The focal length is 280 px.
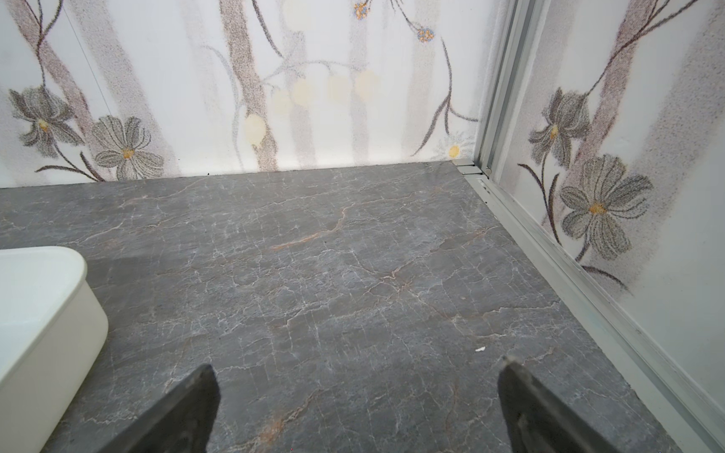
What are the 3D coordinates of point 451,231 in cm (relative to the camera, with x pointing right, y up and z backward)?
(10.3, -0.5, -33.9)

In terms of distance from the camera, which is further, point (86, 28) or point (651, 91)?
point (86, 28)

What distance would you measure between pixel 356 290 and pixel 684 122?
320mm

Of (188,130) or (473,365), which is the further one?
(188,130)

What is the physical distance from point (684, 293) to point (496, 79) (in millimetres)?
339

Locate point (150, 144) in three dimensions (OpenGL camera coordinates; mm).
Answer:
(-341, 123, -441)

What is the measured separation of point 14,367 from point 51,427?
0.055 meters

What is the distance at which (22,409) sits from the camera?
0.492 feet

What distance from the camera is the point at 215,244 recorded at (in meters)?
0.323

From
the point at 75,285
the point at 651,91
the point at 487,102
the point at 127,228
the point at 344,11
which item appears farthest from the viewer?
the point at 487,102

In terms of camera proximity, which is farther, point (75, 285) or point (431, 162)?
point (431, 162)

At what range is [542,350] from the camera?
22.4 cm

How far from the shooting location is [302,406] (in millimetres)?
193

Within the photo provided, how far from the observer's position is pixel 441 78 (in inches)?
17.58

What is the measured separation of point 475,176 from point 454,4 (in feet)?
0.755

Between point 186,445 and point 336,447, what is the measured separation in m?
0.121

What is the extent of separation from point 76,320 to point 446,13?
510 millimetres

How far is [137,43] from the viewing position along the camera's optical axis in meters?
0.373

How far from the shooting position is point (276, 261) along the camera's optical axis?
30.1 centimetres

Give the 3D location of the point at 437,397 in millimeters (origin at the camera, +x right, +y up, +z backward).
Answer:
(51, -109, -198)

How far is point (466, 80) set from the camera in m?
0.451

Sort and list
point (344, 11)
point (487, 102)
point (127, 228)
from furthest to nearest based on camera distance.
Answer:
point (487, 102)
point (344, 11)
point (127, 228)

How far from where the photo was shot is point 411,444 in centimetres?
17.8
